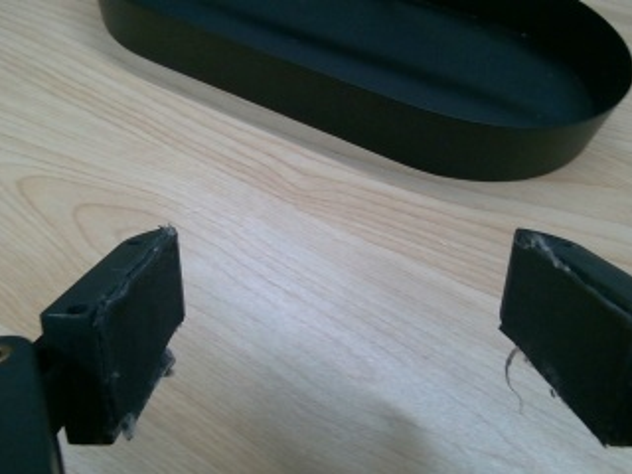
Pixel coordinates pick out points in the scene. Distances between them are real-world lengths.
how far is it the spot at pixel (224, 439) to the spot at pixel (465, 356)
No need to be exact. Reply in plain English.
The straight-line distance between the spot at pixel (224, 439) and the spot at pixel (465, 356) is 0.08 metres.
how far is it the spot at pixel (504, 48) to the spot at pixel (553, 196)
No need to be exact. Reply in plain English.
The straight-line distance between the spot at pixel (504, 48) and the spot at pixel (553, 196) is 0.12 metres.
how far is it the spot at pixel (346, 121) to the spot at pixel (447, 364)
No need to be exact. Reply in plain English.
The straight-line distance between the spot at pixel (346, 121) and the spot at pixel (447, 364) is 0.11 metres.
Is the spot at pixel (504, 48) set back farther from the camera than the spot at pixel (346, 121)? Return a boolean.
true
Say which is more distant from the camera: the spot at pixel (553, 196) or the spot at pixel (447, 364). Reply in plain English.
Comparing the spot at pixel (553, 196) with the spot at pixel (447, 364), the object at greater depth is the spot at pixel (553, 196).
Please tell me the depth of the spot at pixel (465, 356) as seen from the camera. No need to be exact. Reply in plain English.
In camera coordinates, the spot at pixel (465, 356) has a depth of 0.14 metres.
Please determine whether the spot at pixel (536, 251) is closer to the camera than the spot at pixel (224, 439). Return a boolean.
true
